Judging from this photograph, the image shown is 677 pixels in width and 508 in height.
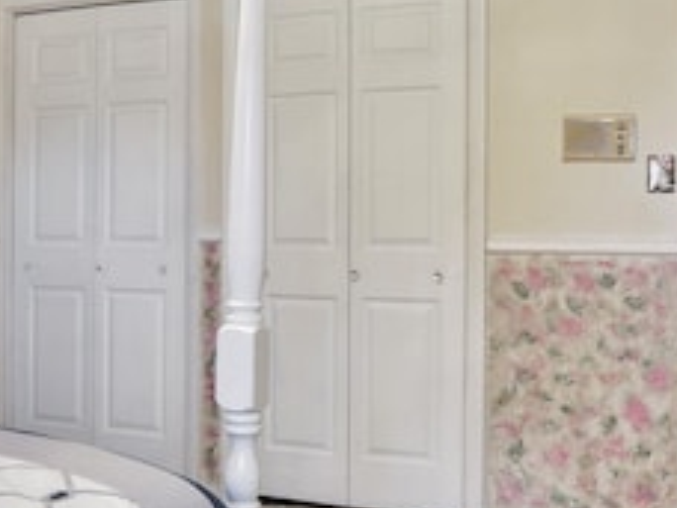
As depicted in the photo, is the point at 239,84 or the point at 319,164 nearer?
the point at 239,84

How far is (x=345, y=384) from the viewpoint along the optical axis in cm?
380

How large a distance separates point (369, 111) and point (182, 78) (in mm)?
785

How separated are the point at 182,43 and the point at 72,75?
1.66ft

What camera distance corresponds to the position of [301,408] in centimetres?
386

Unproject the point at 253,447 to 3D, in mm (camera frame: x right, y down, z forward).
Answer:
(-125, 281, 1486)

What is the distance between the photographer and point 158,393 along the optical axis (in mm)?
4034

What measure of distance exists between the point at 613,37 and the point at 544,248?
73cm

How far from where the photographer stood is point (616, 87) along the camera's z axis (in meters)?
3.46

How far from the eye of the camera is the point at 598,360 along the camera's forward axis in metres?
3.48

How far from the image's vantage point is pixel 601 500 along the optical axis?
3466 millimetres

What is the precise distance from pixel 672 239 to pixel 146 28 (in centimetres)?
214

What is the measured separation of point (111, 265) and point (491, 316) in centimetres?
154

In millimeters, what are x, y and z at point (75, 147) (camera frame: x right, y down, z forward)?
(-1077, -435, 4171)

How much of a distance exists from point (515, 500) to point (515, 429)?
0.25 m

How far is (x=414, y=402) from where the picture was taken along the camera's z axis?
3.72 m

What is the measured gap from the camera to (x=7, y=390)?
13.9 feet

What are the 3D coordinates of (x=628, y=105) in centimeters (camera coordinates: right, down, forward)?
(94, -48, 345)

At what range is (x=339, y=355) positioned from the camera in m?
3.80
